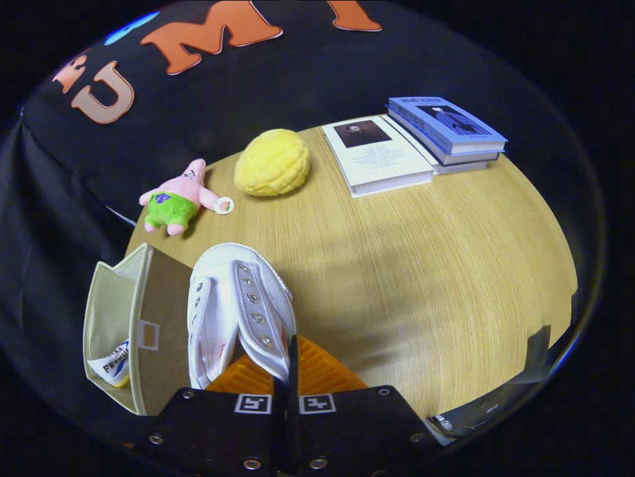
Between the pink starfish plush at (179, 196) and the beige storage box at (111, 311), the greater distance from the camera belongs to the pink starfish plush.
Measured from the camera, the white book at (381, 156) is 41 centimeters away.
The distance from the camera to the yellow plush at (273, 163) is 38 centimeters.
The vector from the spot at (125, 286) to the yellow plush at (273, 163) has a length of 41 centimeters.
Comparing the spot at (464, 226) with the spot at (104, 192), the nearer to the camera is the spot at (464, 226).
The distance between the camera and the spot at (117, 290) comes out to 27 centimeters.
